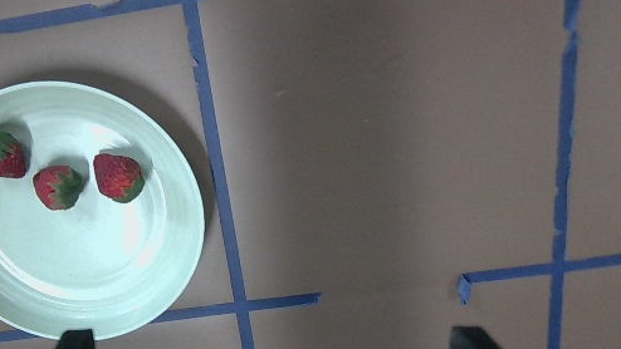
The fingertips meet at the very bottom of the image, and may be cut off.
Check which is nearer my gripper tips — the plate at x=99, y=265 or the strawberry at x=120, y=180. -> The strawberry.
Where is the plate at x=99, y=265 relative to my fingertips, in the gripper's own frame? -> Left: 11.4 cm, down: 6.8 cm, forward: 27.2 cm.
